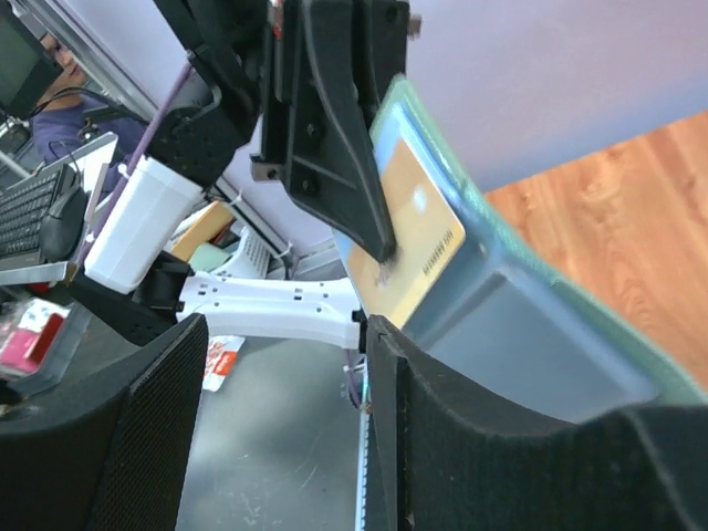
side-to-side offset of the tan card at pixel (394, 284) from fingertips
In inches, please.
1.7 to the right

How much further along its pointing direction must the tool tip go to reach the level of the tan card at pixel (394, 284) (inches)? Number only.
1.7

